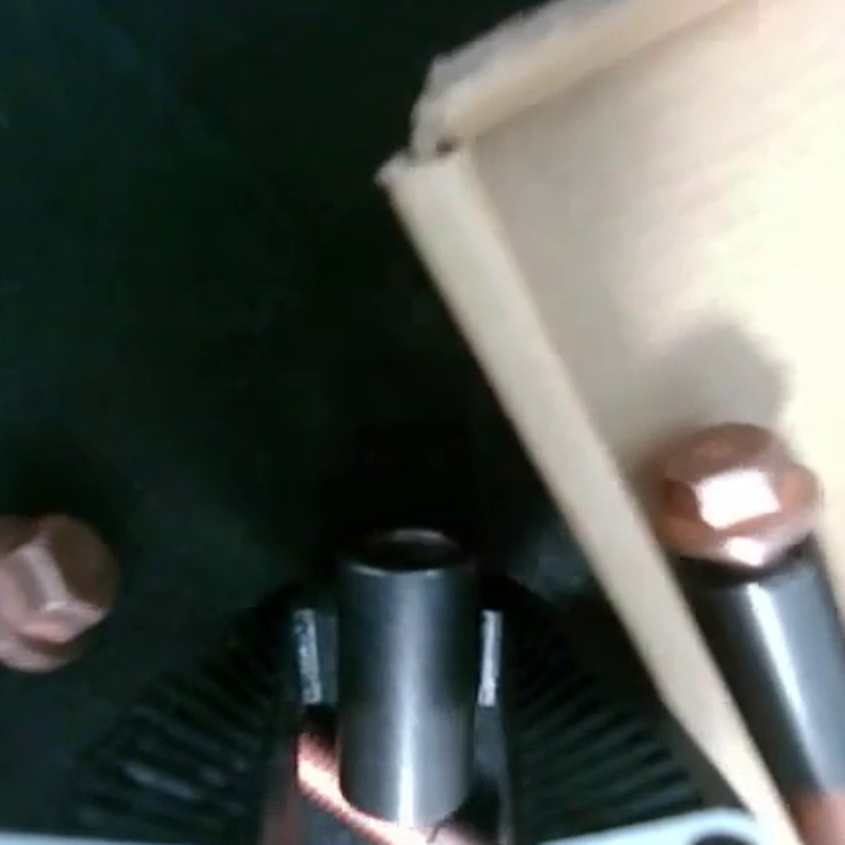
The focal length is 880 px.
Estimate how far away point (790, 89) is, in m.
0.120
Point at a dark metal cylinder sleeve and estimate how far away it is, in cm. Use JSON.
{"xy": [407, 578], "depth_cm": 11.0}
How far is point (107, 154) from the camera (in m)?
0.120
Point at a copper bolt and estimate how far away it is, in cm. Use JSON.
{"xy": [32, 578], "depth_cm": 12.0}
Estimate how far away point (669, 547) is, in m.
0.133
